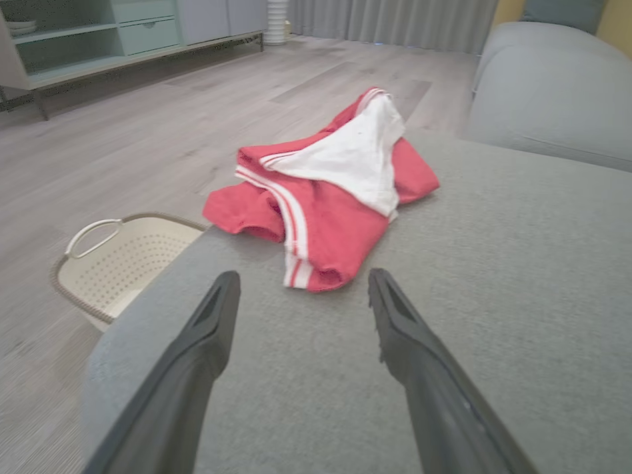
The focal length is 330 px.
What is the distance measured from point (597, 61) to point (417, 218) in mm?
1140

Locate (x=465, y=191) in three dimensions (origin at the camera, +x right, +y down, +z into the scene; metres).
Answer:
(0.141, -0.043, 0.315)

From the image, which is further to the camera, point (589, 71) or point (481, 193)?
point (589, 71)

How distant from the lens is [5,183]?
100.5 cm

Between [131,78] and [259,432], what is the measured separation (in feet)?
8.043

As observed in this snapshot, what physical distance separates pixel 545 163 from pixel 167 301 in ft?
1.361

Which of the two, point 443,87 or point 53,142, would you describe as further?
point 443,87

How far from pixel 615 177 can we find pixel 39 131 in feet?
6.100

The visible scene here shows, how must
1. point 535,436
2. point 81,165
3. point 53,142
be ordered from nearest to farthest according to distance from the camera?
point 535,436 < point 81,165 < point 53,142

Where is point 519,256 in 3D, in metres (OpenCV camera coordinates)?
(0.148, 0.014, 0.241)

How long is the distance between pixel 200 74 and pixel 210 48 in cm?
81.3

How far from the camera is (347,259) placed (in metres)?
0.223

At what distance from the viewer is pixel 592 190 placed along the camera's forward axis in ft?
1.061

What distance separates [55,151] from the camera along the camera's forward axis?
1195 millimetres

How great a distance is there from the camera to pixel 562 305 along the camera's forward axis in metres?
0.208

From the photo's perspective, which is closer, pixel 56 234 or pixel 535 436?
pixel 535 436

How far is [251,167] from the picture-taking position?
0.317 meters

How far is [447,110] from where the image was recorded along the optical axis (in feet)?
5.714

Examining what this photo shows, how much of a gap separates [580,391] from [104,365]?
0.896ft

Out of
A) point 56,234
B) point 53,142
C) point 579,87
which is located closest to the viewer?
point 579,87

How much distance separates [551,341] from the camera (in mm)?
188

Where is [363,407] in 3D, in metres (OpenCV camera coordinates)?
(0.025, 0.088, 0.165)

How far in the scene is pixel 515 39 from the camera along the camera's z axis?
143.9cm
